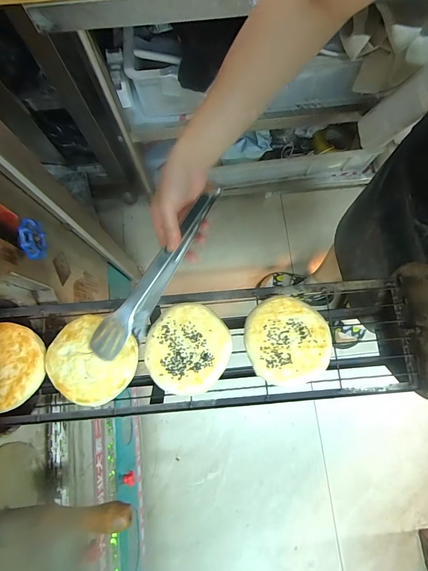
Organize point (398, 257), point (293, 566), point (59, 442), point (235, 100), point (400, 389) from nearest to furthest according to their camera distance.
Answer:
point (235, 100) → point (400, 389) → point (59, 442) → point (398, 257) → point (293, 566)

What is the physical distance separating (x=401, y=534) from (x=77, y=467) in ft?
3.370

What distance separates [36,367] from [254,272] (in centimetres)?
83.9

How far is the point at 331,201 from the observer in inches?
46.30

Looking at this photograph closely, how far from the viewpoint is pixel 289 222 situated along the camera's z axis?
1189 millimetres

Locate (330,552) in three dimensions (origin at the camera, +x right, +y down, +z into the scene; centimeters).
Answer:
(34.8, 79.7, 97.3)

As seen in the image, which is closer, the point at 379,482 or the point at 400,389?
the point at 400,389

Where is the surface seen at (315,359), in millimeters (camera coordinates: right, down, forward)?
(132, 96, 425)

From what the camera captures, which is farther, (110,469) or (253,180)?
(253,180)

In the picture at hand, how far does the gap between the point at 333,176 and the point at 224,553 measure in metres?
1.218

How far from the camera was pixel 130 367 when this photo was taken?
427 millimetres

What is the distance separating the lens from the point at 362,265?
0.729 m

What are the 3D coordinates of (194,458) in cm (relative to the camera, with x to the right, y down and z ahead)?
(-6.3, 56.2, 105.8)

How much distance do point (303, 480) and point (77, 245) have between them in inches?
38.09

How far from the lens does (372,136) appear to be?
2.371 feet

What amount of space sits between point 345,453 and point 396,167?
0.921m

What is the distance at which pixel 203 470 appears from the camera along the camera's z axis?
41.03 inches

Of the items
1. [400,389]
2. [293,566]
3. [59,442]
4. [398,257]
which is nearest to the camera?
[400,389]

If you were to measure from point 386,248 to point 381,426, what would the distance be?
0.742 metres

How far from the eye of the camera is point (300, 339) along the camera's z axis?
0.433 meters

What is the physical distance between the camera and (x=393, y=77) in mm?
619

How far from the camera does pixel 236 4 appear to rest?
18.22 inches

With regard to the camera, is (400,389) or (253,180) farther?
(253,180)
